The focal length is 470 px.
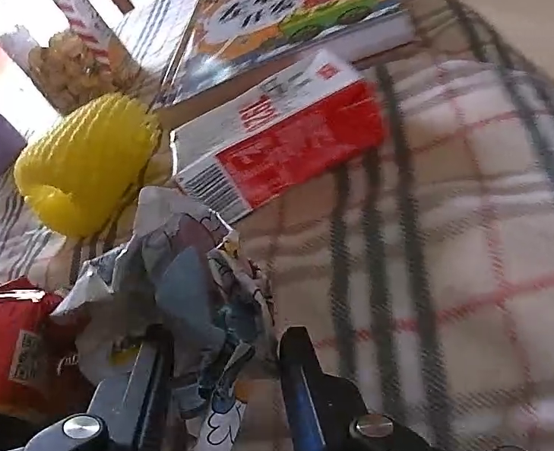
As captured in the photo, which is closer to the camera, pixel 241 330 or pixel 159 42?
pixel 241 330

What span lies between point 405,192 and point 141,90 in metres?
0.296

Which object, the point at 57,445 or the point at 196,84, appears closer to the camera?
the point at 57,445

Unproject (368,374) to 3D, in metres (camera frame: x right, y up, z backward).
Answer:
(0.028, -0.044, -0.132)

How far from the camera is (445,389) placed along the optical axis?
0.119 meters

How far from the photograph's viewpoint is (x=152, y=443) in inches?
3.14

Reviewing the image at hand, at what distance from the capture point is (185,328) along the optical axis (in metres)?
0.116

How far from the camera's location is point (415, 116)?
18.7 cm

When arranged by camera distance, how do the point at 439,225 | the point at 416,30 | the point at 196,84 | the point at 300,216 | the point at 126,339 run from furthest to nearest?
the point at 196,84 → the point at 416,30 → the point at 300,216 → the point at 439,225 → the point at 126,339

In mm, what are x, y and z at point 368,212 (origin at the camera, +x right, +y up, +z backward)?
(32, 4, -162)

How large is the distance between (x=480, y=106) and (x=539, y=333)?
99 millimetres

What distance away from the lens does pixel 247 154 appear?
0.596 ft

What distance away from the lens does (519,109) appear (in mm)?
157

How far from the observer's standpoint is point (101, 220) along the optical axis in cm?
24.4

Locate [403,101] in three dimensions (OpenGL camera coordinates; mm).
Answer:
(57, 54, -198)

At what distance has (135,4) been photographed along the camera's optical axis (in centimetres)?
234.1

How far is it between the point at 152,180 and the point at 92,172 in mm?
39

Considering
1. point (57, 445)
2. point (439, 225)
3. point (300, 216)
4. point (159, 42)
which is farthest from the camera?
point (159, 42)

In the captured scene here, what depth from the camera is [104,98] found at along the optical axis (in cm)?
25.7

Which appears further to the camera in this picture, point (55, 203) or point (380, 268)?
point (55, 203)

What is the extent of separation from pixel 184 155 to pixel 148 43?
1.111ft

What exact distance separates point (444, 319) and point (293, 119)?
0.307ft

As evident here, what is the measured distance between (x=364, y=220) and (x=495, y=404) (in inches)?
3.03
